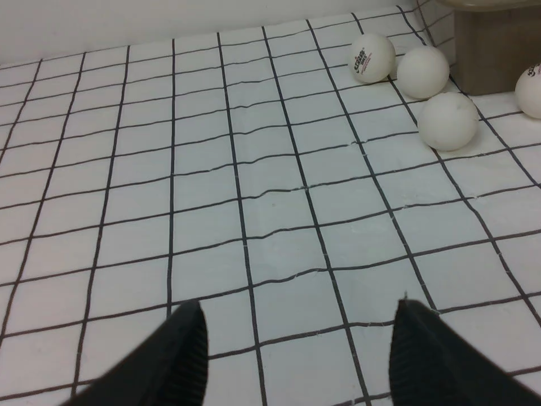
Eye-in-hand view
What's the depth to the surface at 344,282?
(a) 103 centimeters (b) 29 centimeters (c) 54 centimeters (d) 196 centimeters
(b)
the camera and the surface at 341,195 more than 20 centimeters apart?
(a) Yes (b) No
(a)
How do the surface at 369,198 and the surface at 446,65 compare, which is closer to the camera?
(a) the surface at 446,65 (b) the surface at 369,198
(b)
